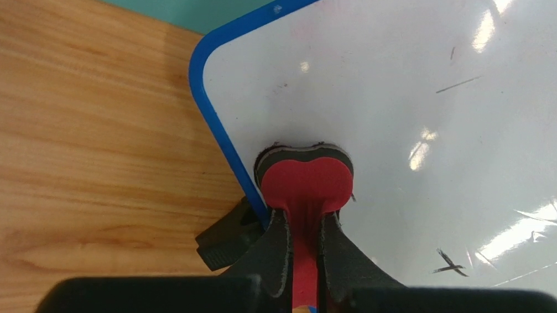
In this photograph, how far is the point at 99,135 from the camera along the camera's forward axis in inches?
5.99

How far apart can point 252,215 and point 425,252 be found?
0.088 metres

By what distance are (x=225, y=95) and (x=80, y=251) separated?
87 mm

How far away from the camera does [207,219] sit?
0.176 metres

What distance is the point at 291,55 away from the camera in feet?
0.444

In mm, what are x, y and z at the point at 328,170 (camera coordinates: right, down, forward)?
(18, 5, 126)

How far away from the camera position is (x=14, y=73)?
13.8 cm

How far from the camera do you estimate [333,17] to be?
0.427 ft

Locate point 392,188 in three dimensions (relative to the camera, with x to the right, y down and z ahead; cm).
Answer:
(5.3, 1.5, 16.2)

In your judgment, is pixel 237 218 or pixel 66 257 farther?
pixel 237 218

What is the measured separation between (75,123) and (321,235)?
10.6 centimetres

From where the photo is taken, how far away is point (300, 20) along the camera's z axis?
0.431ft

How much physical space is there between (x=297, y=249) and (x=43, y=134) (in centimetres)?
10.5

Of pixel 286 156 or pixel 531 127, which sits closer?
pixel 286 156

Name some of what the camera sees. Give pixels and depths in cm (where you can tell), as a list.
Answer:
- red felt-backed eraser (306, 177): 12.7 cm
- white blue-framed whiteboard (467, 112)

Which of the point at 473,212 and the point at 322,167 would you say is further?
the point at 473,212

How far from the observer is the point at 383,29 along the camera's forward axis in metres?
0.131

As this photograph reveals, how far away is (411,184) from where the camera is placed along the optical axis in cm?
16.2
